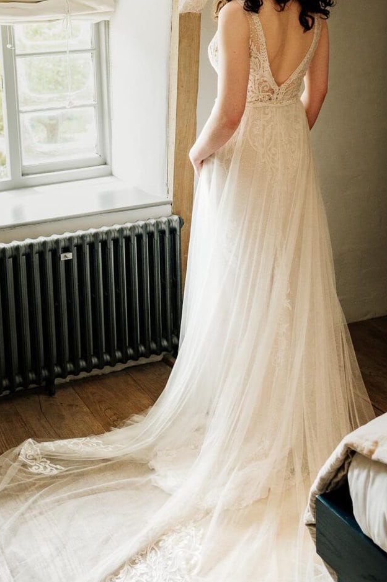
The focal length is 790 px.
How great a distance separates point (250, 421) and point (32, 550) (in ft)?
2.45

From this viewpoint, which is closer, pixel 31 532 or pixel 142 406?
pixel 31 532

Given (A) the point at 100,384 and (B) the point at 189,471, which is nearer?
(B) the point at 189,471

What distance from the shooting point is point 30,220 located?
3026 millimetres

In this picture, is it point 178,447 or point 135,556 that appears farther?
point 178,447

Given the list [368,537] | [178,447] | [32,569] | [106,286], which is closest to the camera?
[368,537]

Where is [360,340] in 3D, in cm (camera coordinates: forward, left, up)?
(374, -78, -23)

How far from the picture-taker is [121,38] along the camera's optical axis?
340cm

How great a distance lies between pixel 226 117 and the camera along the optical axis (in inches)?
90.4

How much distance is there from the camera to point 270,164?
2.39 metres

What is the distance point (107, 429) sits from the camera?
292 centimetres

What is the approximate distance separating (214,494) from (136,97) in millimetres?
1755

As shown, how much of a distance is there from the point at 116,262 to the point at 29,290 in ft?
1.22

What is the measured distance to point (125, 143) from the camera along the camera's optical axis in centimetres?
352

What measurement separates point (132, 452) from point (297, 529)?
0.65 metres

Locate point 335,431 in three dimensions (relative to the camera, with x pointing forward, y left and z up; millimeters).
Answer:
(2473, -435, -429)

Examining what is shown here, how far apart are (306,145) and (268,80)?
25cm

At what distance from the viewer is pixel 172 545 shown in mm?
2270

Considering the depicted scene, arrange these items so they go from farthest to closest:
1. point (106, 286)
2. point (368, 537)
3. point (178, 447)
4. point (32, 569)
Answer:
1. point (106, 286)
2. point (178, 447)
3. point (32, 569)
4. point (368, 537)

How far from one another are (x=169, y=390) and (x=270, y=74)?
1.12m

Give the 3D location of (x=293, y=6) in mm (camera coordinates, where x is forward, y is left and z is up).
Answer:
(2252, -290, 822)

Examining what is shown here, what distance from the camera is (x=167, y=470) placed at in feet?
8.52

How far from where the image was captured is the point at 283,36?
227 cm
